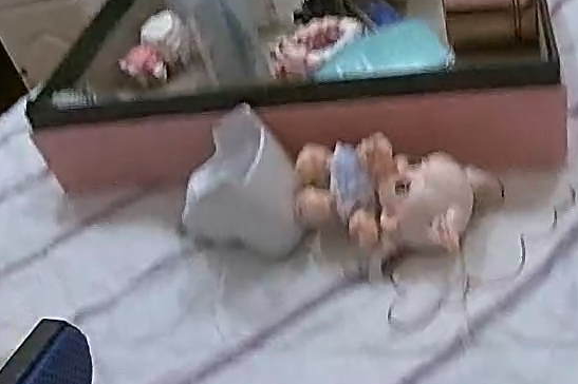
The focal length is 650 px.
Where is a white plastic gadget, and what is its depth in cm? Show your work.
Position in the image: (244, 196)
Edge pixels: (235, 247), (265, 125)
Size in pixels = sqrt((265 - 235)**2 + (247 - 125)**2) = 126 px
Real size ~ 5.6 cm
Depth = focal length * real size / size in pixels = 650 * 5.6 / 126 = 28.9 cm
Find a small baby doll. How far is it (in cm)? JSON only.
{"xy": [396, 202], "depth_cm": 26.9}
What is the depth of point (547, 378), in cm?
22.0
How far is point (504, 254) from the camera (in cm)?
26.9
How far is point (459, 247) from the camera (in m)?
0.278
